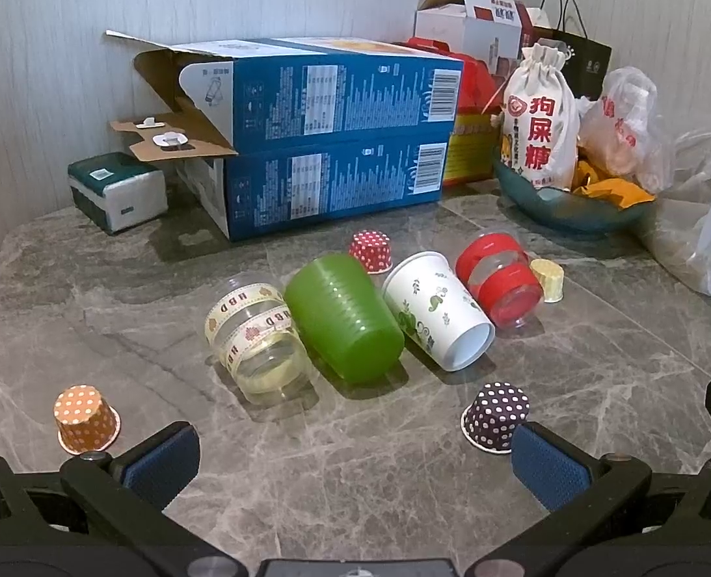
Along the camera's viewing axis, pixel (681,4) is 67.8 centimetres out.
Straight-line distance, pixel (681,4) to pixel (611,91): 46.4 centimetres.
From the lens, pixel (230,151) is about 46.9 centimetres away.
Straight-line distance, pixel (2,149) to pixel (230,151): 35.7 centimetres.
